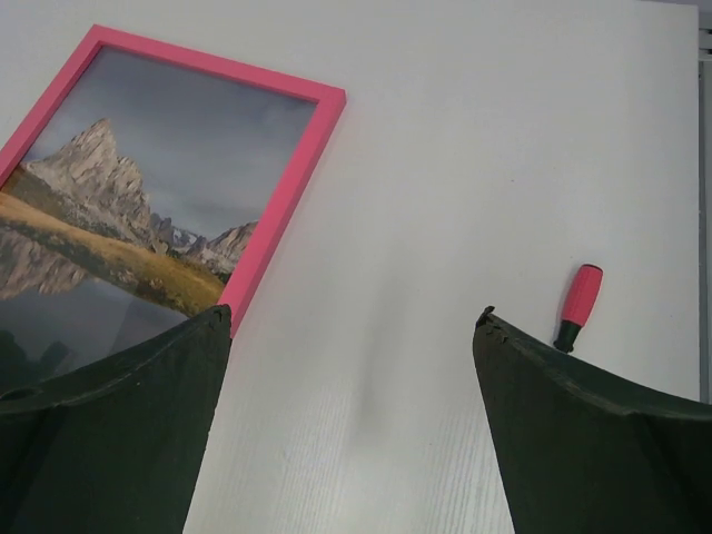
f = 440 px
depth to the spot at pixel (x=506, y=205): 42.0 cm.
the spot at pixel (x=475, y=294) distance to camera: 39.4 cm.
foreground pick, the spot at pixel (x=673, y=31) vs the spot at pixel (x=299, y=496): The spot at pixel (x=299, y=496).
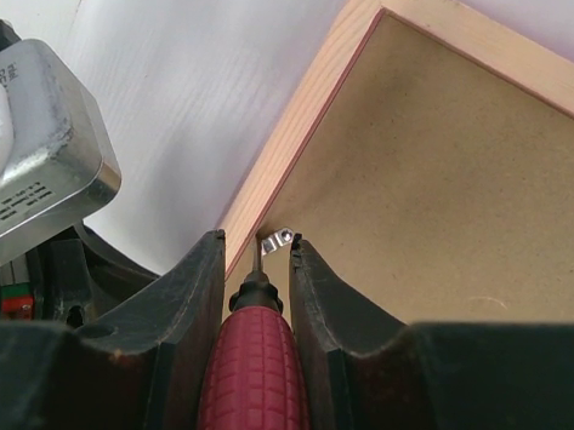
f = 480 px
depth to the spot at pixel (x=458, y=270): 20.4 cm.
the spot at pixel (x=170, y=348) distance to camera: 6.8 cm.
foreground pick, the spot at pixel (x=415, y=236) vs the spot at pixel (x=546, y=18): The spot at pixel (x=546, y=18).
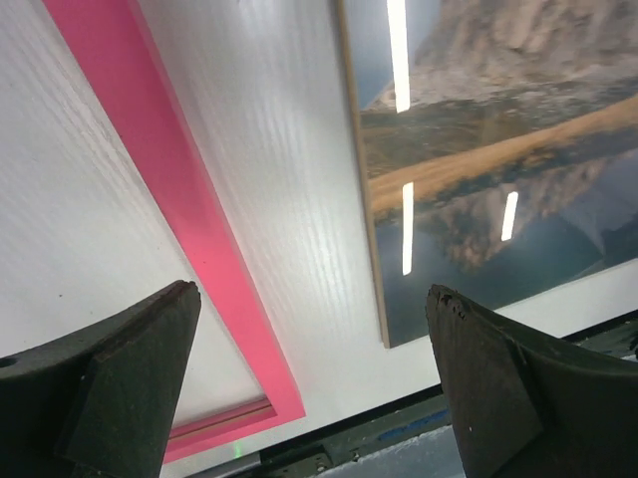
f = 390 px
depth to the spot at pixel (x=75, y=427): 7.2 cm.
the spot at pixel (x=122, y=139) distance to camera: 13.8 cm.
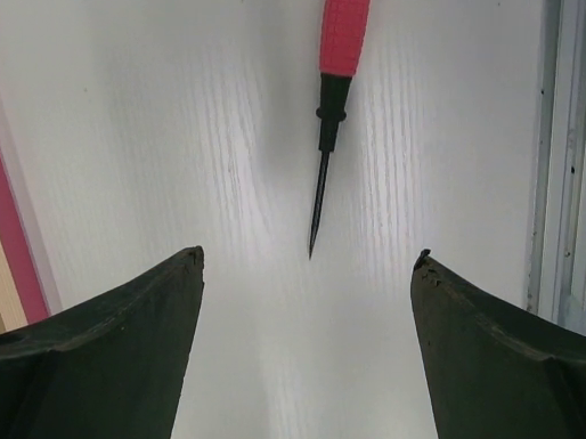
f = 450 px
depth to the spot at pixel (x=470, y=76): 23.5 cm.
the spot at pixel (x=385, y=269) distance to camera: 27.3 cm.
